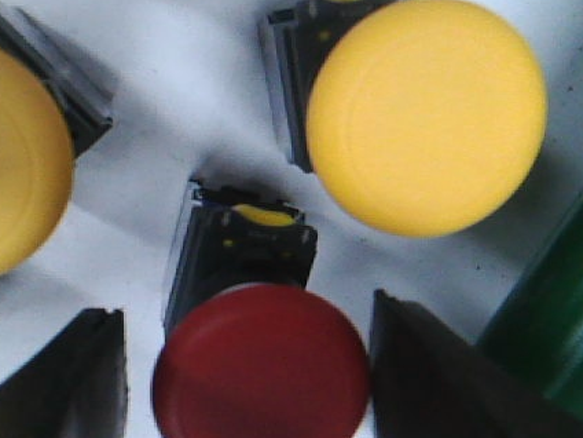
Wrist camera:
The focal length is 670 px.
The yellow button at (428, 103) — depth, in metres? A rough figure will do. 0.10 m
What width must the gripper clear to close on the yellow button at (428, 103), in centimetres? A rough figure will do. 4 cm
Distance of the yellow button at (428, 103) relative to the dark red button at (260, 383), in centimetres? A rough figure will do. 5 cm
